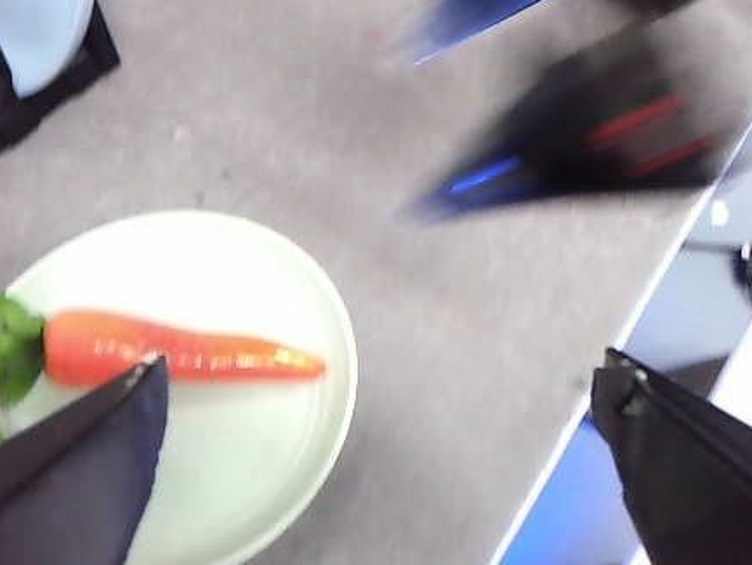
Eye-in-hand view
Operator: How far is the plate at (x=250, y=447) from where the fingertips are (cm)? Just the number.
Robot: 28.5
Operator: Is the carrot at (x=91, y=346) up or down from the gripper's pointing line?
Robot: down
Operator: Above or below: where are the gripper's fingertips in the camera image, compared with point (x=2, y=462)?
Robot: above
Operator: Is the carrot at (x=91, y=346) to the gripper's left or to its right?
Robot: left
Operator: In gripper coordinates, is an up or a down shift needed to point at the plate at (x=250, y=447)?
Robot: down
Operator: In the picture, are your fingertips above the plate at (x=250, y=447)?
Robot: yes
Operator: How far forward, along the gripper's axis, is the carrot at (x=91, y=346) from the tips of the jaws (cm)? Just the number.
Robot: 22.8
